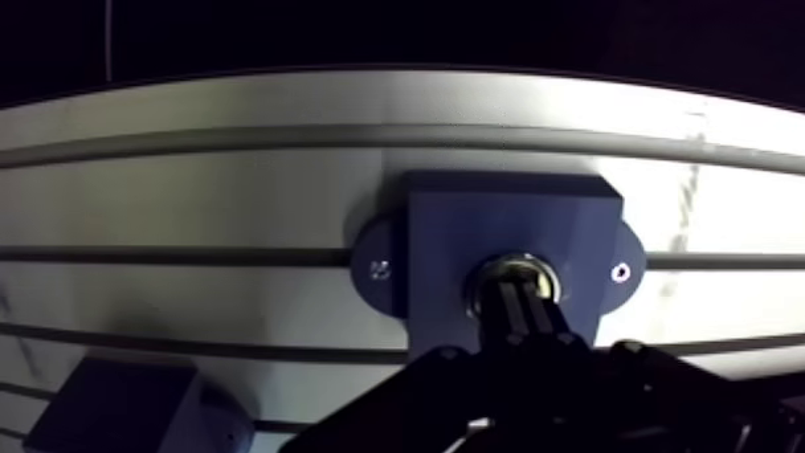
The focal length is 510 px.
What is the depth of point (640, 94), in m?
0.172
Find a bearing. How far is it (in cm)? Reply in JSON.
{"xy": [514, 268], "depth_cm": 17.3}
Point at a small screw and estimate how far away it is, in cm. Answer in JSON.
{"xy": [381, 269], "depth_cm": 19.3}
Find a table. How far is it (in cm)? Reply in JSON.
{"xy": [199, 186], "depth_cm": 18.6}
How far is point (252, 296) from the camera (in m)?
0.211
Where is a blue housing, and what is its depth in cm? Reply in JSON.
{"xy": [510, 212], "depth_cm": 16.7}
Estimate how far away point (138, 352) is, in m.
0.226
